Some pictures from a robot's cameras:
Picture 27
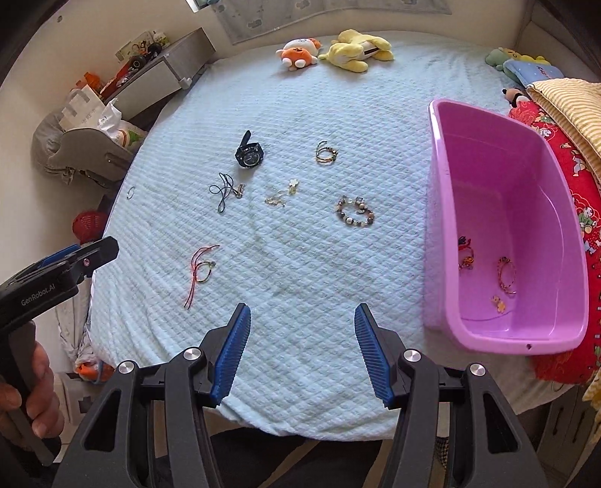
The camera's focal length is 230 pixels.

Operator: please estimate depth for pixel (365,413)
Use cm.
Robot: 28.9 cm
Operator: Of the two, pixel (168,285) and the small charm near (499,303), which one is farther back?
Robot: pixel (168,285)
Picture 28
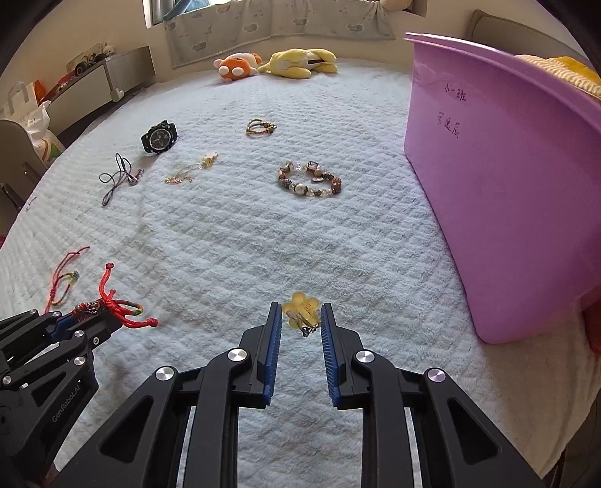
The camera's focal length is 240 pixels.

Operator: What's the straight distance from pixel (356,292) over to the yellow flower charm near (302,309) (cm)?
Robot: 6.7 cm
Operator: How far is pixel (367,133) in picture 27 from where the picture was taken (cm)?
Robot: 49.2 cm
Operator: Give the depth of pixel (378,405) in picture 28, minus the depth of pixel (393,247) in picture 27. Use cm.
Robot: -33.5 cm
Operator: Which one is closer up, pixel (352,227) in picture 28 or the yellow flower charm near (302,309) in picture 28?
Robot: the yellow flower charm near (302,309) in picture 28
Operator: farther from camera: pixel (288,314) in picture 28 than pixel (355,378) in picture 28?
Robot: yep
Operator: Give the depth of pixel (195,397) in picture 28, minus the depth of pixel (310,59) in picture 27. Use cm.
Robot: -59.2 cm
